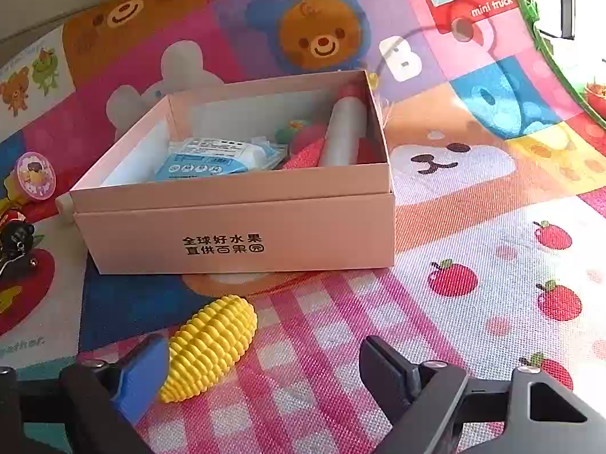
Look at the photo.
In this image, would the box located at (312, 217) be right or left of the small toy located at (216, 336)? right
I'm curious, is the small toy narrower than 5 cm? yes
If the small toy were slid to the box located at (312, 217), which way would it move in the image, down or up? up
